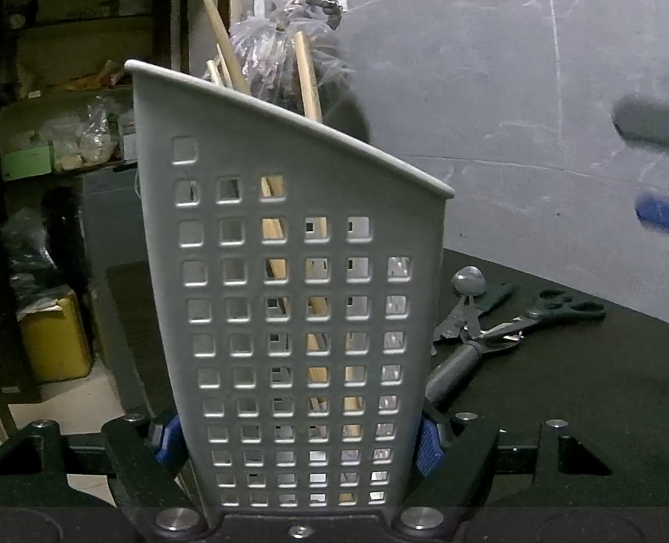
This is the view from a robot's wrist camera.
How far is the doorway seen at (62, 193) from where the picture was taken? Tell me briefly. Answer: That's 59.1 inches.
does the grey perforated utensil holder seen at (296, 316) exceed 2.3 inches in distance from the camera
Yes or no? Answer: yes
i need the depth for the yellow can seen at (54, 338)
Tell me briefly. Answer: The yellow can seen at (54, 338) sits about 53.6 inches away.
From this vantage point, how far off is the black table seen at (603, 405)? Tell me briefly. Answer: I'd say 9.2 inches.
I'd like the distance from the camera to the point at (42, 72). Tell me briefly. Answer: That's 56.7 inches.
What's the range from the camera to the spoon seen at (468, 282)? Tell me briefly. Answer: 17.2 inches.
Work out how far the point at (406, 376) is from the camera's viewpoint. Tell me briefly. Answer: I'd say 4.0 inches.
